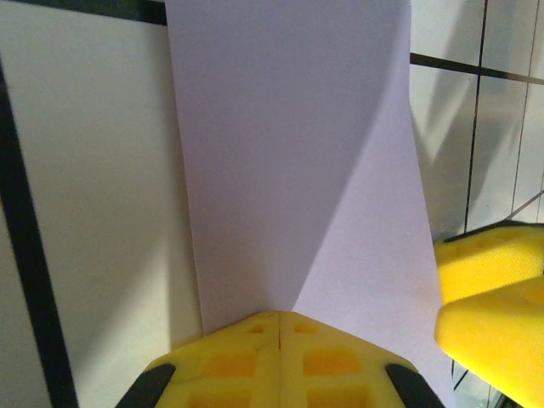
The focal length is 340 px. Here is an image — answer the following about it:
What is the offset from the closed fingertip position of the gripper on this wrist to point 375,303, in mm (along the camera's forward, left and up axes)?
(37, -39, -4)

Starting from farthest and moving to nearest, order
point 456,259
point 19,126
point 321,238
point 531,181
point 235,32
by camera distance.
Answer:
point 531,181 → point 456,259 → point 321,238 → point 235,32 → point 19,126

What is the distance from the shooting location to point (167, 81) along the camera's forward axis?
65 millimetres

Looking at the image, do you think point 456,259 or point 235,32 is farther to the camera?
point 456,259

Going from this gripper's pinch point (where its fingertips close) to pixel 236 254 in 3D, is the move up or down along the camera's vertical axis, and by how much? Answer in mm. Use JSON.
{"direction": "up", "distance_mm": 22}

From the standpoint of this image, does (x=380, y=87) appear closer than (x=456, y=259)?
Yes

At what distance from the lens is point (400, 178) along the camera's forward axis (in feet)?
0.432

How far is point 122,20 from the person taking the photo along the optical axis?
2.30 inches

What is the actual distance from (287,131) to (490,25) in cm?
15.5

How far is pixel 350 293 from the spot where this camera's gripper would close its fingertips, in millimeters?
38

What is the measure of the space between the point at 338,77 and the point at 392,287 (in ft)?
0.284

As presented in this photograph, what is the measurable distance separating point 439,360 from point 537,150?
0.211 metres

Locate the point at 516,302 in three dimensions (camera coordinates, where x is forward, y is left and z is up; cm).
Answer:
(9.9, -7.3, -2.9)

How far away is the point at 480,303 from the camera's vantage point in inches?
4.04

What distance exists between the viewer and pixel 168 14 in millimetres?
63

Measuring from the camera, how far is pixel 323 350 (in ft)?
0.233

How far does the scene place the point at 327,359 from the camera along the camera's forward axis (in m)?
0.072

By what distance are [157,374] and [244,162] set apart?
48mm

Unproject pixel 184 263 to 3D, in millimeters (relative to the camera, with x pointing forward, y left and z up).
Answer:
(74, 19, -13)

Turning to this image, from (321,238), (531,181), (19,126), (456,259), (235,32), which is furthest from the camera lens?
(531,181)

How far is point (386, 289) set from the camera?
0.135m

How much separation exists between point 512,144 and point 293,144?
21.6 centimetres

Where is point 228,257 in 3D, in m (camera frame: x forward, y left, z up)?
(0.082, 0.010, -0.012)

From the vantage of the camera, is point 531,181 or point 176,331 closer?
point 176,331

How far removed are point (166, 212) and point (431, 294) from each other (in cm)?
12.9

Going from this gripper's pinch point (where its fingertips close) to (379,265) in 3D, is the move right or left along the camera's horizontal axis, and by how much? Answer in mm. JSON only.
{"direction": "right", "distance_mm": 41}

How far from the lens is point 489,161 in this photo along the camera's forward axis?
0.203m
